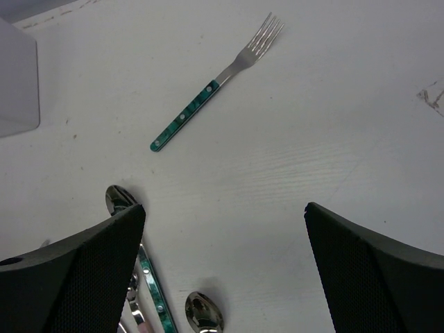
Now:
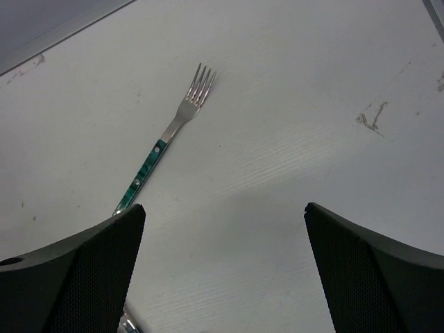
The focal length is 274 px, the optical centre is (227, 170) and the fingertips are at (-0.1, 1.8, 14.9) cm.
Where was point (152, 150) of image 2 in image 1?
[204, 89]
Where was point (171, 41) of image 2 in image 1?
out of view
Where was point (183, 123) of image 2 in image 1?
[239, 70]
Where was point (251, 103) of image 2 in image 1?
[312, 61]
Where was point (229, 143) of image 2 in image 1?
[282, 96]
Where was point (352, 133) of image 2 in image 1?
[409, 108]
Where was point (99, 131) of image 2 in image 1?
[155, 65]
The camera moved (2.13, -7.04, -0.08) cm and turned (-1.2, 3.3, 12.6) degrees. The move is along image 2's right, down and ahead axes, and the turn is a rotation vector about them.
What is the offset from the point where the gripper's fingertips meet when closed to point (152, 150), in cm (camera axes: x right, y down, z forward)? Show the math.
In image 1: (204, 89)
Lens distortion: small
With the camera's turn undone = (204, 89) rotated by (1.2, -3.3, -12.6) degrees = (170, 91)
Parallax in y = 91 - 150 = -59 px
Pixels from centre = 91 - 170 = -79 px
Depth = (focal length · move down - pixels from centre · move ahead) / parallax = (274 · (-7.04) - (-79) · (-0.08)) / (-59) = (-1928.96 - 6.32) / (-59) = -1935.28 / (-59) = 32.8 cm
Right of the camera = (x - centre x) · depth / focal length = (152 - 227) · 32.8 / 274 = -9.0 cm
Down from the camera = (y - centre y) · depth / focal length = (150 - 170) · 32.8 / 274 = -2.4 cm
Offset = (right, down, depth) - fingertips = (-9.0, -2.4, 32.8) - (-0.1, 1.8, 14.9) = (-8.9, -4.2, 17.9) cm
Between the fingers? no
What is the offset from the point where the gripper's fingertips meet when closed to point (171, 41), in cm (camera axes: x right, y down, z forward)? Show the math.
In image 1: out of view, so can't triangulate
Depth by eye ≈ 33.6 cm
Right of the camera ≈ -6.9 cm
Down from the camera ≈ -16.1 cm
Offset = (right, down, depth) - fingertips = (-6.9, -16.1, 33.6) - (-0.1, 1.8, 14.9) = (-6.8, -17.9, 18.7) cm
Between the fingers? no
